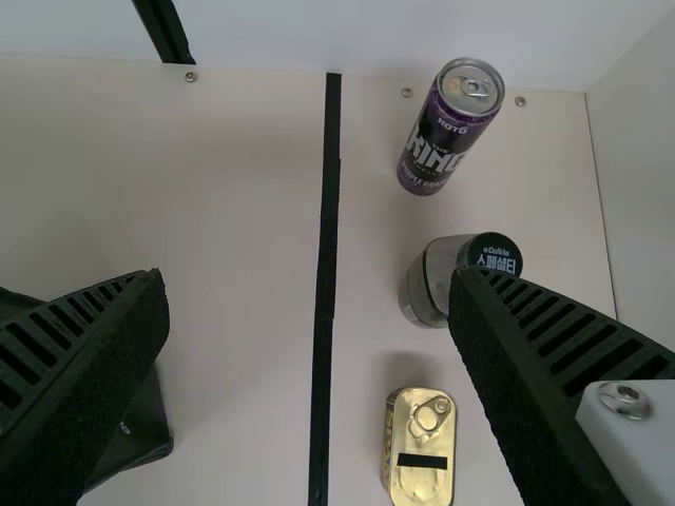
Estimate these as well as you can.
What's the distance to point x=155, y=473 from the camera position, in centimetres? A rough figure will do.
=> The depth is 37 centimetres.
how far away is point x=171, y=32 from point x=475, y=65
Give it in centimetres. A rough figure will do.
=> approx 32 centimetres
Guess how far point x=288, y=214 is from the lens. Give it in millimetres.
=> 444 millimetres, roughly.
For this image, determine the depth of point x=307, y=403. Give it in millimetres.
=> Close to 394 millimetres.
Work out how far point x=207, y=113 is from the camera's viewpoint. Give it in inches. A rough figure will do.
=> About 19 inches.
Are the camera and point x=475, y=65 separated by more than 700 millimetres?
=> No
